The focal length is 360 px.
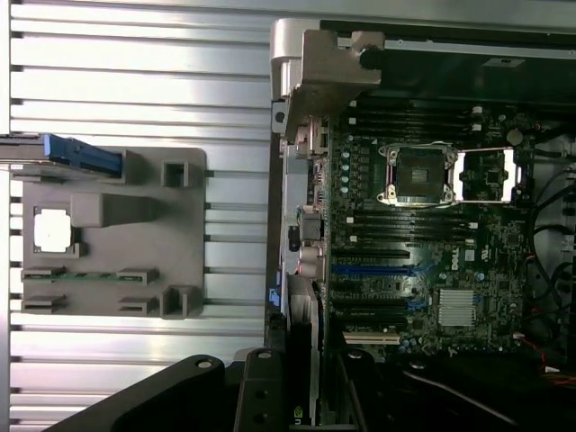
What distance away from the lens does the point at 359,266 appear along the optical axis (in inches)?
16.79

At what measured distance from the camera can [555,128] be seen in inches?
17.40

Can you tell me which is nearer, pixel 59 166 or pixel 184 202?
pixel 59 166

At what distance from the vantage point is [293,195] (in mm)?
273

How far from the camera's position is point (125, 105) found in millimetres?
433

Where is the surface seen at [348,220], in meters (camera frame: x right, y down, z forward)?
(0.071, 0.000, 0.408)

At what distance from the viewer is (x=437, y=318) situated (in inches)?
16.94

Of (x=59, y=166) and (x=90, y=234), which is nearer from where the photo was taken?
(x=59, y=166)

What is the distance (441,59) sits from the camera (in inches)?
11.56

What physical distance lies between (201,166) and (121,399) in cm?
37.4

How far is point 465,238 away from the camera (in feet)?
1.409

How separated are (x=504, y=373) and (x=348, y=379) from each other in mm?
383

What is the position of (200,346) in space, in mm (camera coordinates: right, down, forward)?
(-110, 161, 448)

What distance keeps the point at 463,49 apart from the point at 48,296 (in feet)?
1.659

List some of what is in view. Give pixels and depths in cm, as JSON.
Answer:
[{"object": "thin dark strip", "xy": [301, 359], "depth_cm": 12.6}]

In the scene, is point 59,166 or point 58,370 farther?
point 58,370

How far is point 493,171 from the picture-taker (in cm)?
42.8

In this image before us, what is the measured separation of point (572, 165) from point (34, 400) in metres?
0.741
